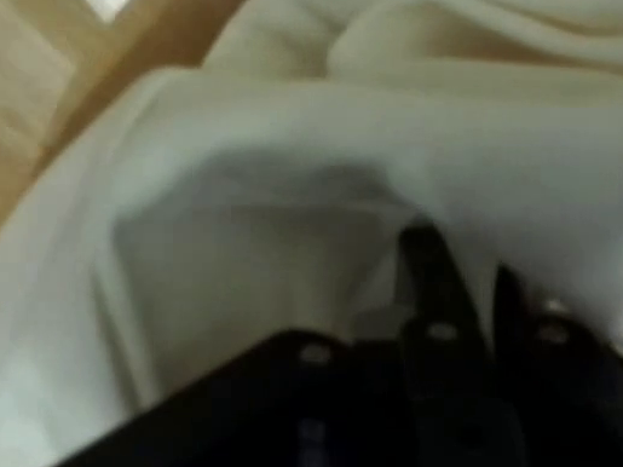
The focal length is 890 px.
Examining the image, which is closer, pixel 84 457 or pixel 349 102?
pixel 84 457

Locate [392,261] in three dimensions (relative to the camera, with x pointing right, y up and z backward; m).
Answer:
(0.015, -0.005, -0.165)

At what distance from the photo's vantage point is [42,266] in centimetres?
17.1

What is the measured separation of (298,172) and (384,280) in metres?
0.028

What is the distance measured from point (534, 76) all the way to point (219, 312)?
0.236 feet

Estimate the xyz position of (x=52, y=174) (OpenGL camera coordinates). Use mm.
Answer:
(-50, 11, -168)

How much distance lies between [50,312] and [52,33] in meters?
0.054

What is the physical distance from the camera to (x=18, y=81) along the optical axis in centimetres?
15.9

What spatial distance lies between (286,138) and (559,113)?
45mm

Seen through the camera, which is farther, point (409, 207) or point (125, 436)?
point (409, 207)

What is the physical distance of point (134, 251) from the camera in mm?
167

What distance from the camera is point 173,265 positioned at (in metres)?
0.168

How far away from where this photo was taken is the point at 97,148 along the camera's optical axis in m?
0.162

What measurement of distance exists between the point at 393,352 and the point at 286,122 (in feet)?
0.144

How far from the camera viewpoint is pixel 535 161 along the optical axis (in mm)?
145

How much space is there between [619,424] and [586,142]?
56mm

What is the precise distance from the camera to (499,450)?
95 millimetres

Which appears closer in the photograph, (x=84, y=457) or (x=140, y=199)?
(x=84, y=457)

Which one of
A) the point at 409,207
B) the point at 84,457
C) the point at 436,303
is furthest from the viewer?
the point at 409,207

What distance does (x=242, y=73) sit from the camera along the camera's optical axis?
0.155 meters

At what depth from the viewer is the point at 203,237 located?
0.547 feet

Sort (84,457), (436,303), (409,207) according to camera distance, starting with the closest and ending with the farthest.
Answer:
1. (84,457)
2. (436,303)
3. (409,207)

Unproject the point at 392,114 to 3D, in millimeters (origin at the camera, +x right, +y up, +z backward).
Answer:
(13, 20, -147)
